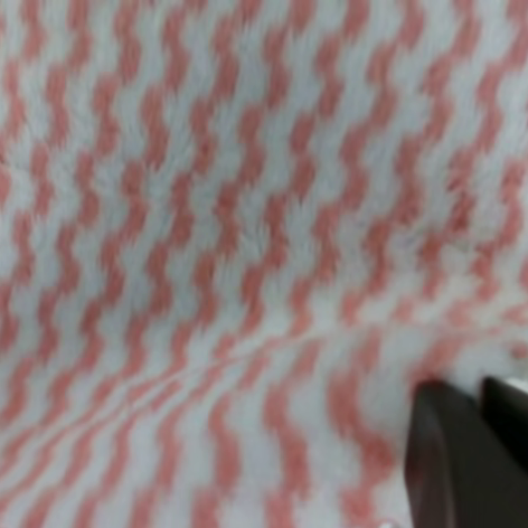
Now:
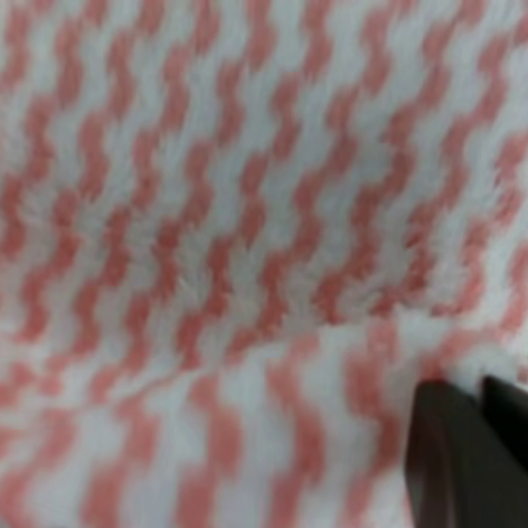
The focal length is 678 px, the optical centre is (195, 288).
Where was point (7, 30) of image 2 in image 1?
[73, 20]
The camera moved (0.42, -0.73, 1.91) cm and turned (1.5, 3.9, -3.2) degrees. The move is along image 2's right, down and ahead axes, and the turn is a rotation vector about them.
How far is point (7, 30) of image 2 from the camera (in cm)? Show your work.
Match in image 1: (73, 20)
Lens distortion: small
With the camera's turn undone = (73, 20) rotated by (-1.5, -3.9, 3.2) degrees = (41, 29)
Shift in x = 41 - 7 = 34 px
Pixels from centre = 41 - 195 = -154 px
Depth = (focal length * move right - pixels from centre * move ahead) / shift = (678 * 0.42 - (-154) * 1.91) / 34 = (284.76 - (-294.14)) / 34 = 578.9 / 34 = 17.0 cm
